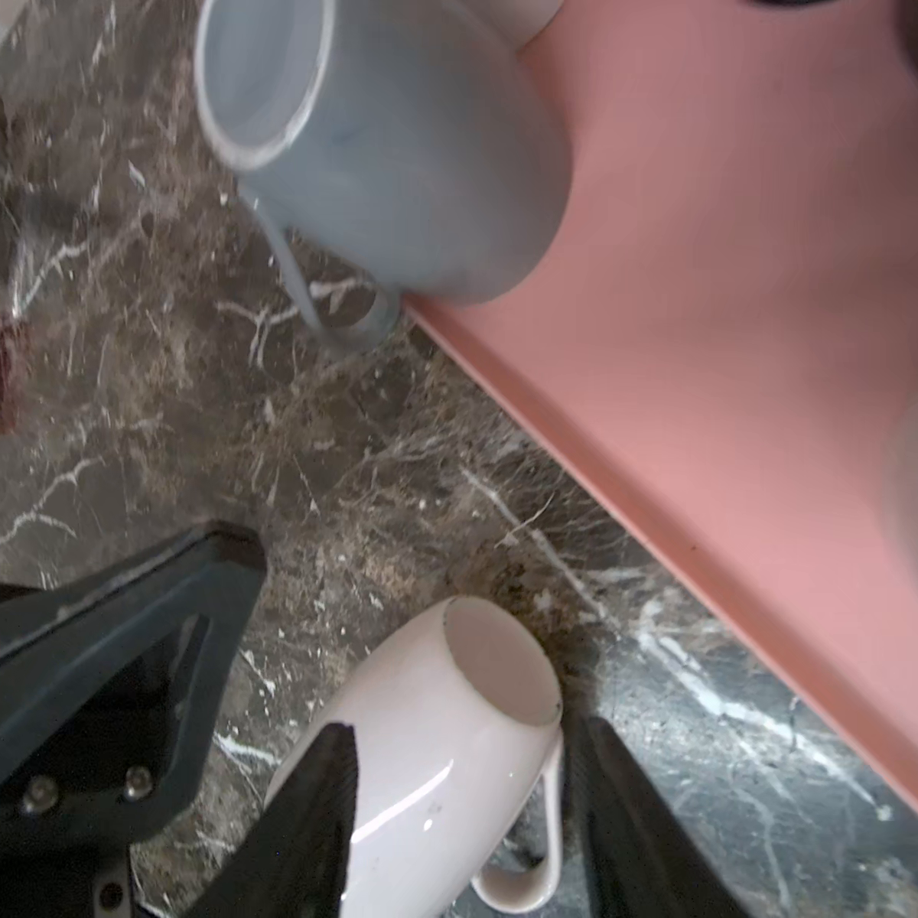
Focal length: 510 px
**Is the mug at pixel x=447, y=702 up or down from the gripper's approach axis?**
down

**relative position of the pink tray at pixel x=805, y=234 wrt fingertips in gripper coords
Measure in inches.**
right: 4.0 inches / up: 2.9 inches / forward: 3.9 inches

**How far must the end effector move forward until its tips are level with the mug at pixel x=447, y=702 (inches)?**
around 1.8 inches

